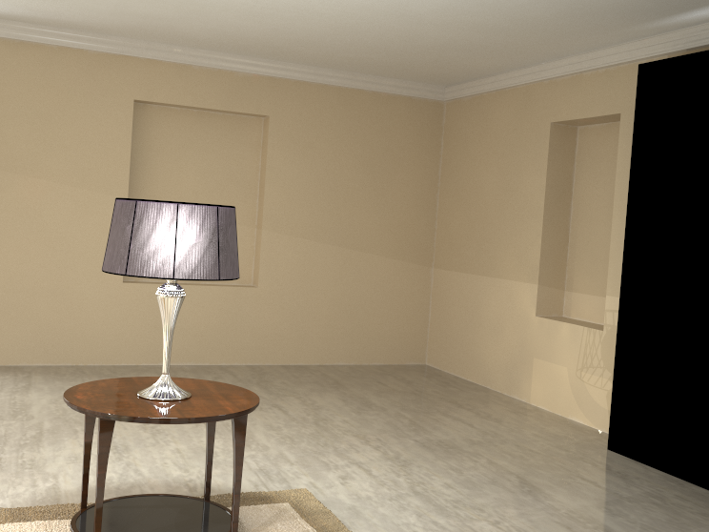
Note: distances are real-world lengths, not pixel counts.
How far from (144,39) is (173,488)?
11.9 feet

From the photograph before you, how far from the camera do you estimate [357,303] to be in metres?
6.94

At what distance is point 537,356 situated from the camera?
19.0 ft

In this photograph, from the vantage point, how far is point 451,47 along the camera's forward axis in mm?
5550

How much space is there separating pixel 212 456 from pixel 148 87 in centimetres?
365

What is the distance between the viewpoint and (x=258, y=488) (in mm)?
3625

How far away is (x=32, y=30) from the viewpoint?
18.9 feet

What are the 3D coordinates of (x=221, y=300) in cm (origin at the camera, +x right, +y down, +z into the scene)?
(-102, 27, 647)

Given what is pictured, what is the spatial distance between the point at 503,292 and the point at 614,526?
2.88 meters

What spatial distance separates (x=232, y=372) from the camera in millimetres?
6245

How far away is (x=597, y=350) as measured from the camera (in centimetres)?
524

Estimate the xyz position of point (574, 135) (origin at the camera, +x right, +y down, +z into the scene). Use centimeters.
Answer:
(153, -91, 586)

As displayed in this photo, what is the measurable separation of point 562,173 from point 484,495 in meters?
2.80

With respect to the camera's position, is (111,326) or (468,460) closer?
(468,460)

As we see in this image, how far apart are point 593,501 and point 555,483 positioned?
252mm

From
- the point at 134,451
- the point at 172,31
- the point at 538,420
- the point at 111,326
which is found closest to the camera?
the point at 134,451

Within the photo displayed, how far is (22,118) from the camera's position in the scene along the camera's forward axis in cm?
581

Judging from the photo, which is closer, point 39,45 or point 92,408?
point 92,408

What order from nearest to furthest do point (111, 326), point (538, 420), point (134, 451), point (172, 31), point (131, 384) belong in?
point (131, 384) < point (134, 451) < point (538, 420) < point (172, 31) < point (111, 326)

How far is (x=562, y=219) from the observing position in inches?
231

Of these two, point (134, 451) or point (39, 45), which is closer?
point (134, 451)

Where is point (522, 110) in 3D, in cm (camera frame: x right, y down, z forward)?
(122, -113, 608)

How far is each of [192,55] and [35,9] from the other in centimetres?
122
